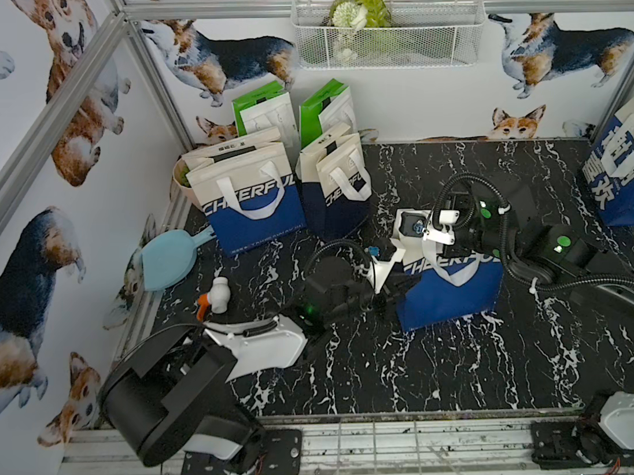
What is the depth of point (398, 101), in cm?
119.8
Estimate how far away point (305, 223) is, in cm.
104.9
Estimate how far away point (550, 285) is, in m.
0.52
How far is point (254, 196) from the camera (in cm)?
91.9
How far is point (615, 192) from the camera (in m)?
1.01
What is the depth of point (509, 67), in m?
1.10
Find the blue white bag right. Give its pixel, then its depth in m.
(628, 156), 0.965 m
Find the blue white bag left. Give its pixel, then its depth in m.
(246, 188), 0.904 m
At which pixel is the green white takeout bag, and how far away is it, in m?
(267, 109), 0.966 m
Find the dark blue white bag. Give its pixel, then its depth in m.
(336, 193), 0.901 m
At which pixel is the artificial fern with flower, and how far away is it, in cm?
(350, 18), 84.3 cm
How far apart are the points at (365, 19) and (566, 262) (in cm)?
57.2
